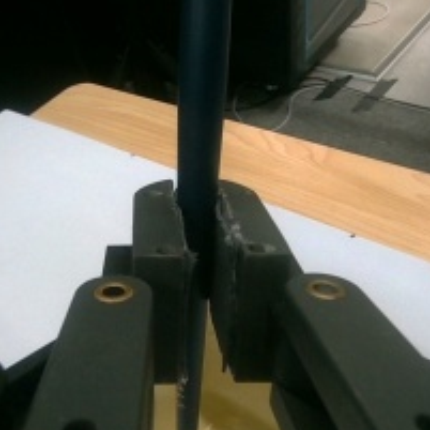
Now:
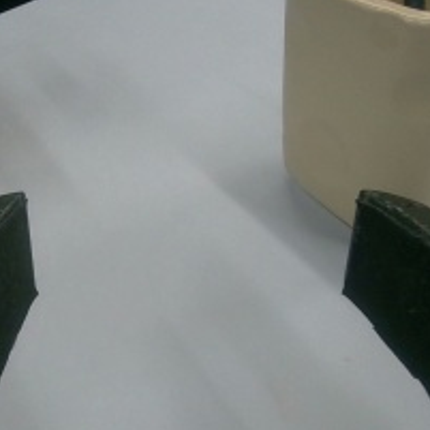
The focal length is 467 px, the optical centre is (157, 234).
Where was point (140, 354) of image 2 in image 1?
out of view
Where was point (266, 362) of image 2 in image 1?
out of view
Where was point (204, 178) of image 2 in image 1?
out of view
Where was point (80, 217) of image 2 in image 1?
out of view
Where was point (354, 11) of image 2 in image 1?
out of view
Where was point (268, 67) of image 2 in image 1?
hidden
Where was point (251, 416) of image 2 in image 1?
out of view
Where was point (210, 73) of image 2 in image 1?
[44, 327]
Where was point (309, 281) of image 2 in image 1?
out of view
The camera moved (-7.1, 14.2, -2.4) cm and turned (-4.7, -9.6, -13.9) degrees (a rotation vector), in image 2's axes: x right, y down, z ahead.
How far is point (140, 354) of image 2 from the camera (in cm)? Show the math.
Same point in image 1: out of view, so can't triangulate
Estimated depth ≈ 20.2 cm
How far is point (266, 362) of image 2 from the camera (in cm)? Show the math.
Same point in image 1: out of view, so can't triangulate
Estimated depth ≈ 18.9 cm
